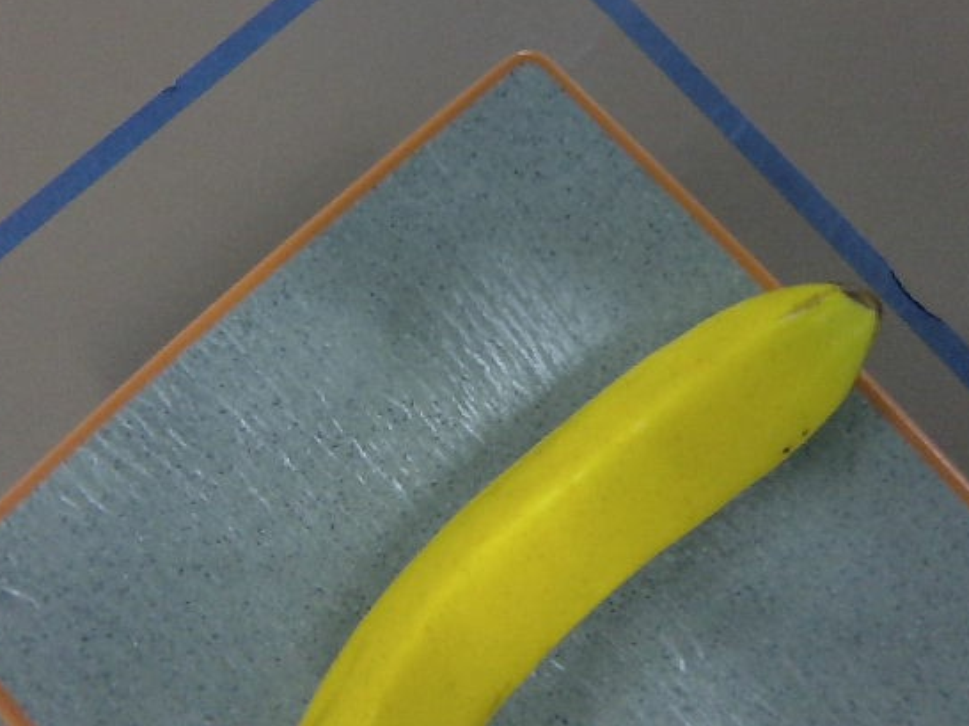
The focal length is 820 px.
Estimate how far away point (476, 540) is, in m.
0.191
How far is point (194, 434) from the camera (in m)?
0.208
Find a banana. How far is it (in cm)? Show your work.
Pixel: (716, 409)
Edge pixels: (533, 450), (637, 568)
Apparent span = √((637 - 533)² + (568 - 450)²) = 157 px
True span ≈ 3.7 cm
Depth = focal length · true span / apparent span = 820 · 3.7 / 157 = 19.3 cm
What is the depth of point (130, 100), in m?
0.282
